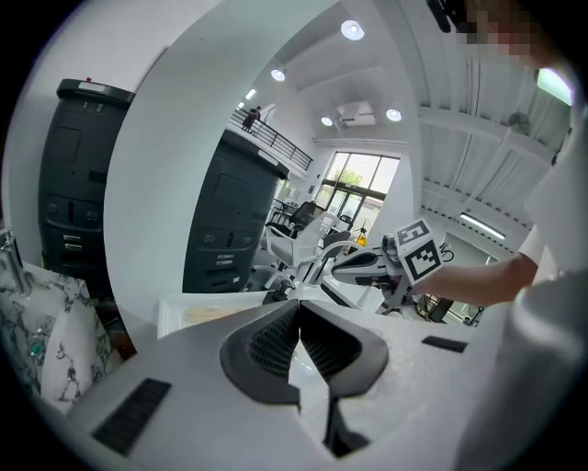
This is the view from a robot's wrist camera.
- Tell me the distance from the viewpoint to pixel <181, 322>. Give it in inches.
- Around 10.3in.
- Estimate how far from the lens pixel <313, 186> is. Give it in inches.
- Around 262.8in.
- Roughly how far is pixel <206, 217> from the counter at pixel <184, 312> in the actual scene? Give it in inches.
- Around 15.6in.
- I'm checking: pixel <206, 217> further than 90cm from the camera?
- No.
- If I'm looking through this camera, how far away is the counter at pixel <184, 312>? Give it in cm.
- Around 28.6cm.
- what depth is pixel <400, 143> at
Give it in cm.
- Around 380.1cm.
